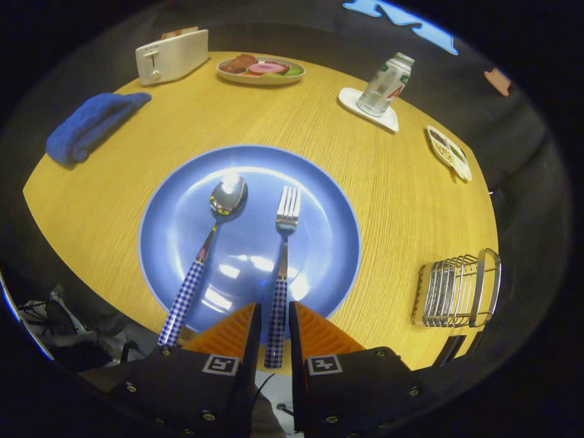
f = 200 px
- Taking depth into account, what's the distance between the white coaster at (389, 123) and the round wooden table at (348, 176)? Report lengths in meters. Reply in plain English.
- The real-world distance between the white coaster at (389, 123) and the round wooden table at (348, 176) is approximately 0.228 m.
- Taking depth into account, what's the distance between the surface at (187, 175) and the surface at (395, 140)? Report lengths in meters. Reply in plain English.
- The real-world distance between the surface at (187, 175) and the surface at (395, 140) is approximately 0.366 m.
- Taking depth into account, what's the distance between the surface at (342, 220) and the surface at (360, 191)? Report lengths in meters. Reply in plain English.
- The real-world distance between the surface at (342, 220) and the surface at (360, 191) is approximately 0.076 m.
